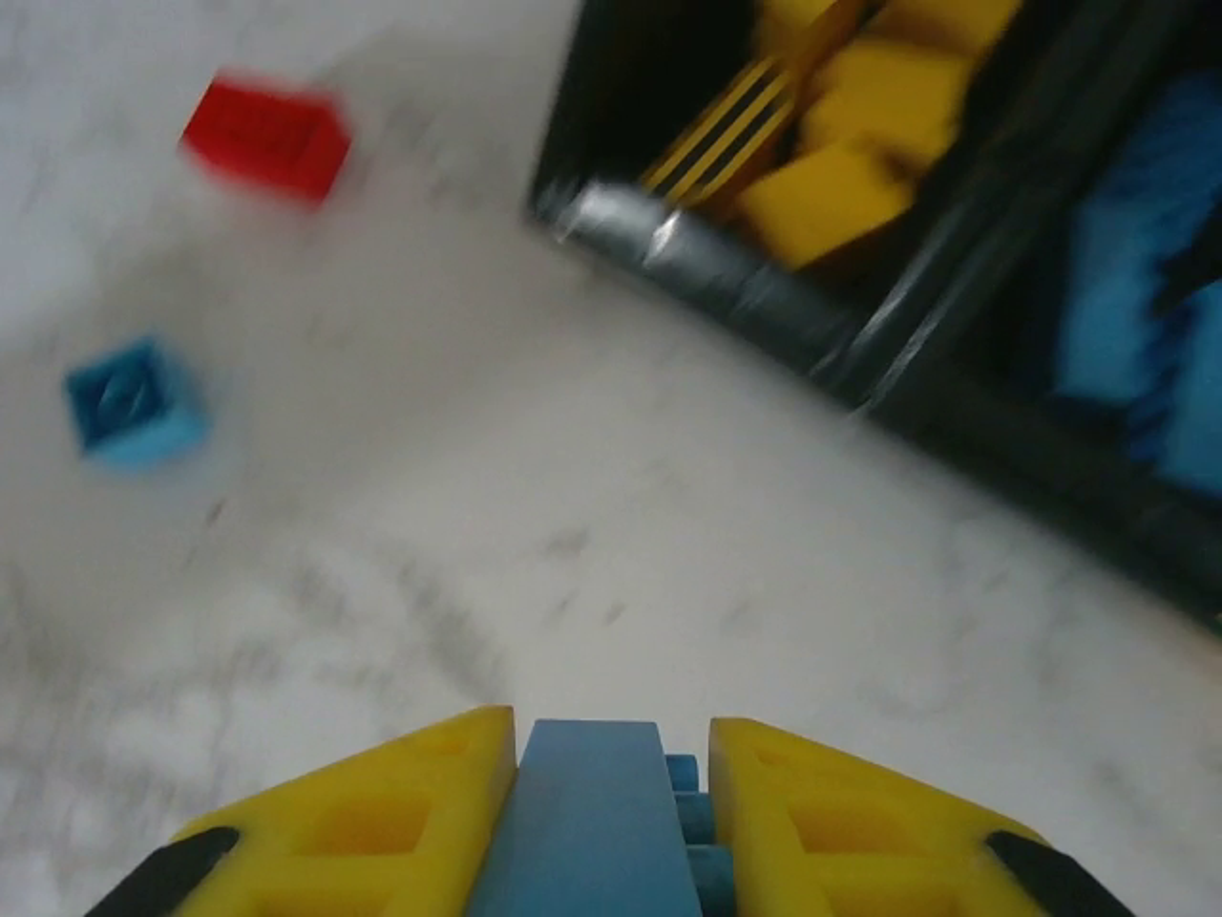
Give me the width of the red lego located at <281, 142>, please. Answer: 35 mm.
